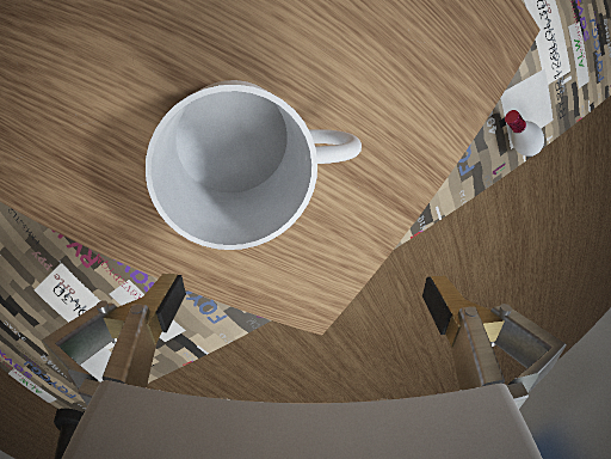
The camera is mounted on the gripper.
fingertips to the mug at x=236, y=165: 0.14 metres
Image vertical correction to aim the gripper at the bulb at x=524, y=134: up
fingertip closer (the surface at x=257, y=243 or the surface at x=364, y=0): the surface at x=257, y=243
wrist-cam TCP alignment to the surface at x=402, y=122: 0.08 metres to the right; 0.05 metres up
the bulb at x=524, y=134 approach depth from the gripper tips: 0.16 metres
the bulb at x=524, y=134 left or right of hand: right
